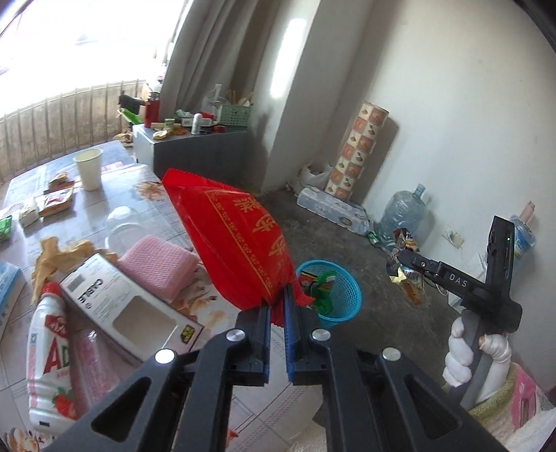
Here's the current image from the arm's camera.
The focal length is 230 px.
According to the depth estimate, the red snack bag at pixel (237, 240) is 9.7 cm from the camera.
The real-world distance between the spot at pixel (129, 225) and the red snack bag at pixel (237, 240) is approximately 36.1 cm.
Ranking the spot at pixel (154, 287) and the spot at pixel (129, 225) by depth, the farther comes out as the spot at pixel (129, 225).
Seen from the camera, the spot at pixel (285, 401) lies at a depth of 21.0 cm.
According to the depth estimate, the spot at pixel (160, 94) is 92.8 cm from the camera.
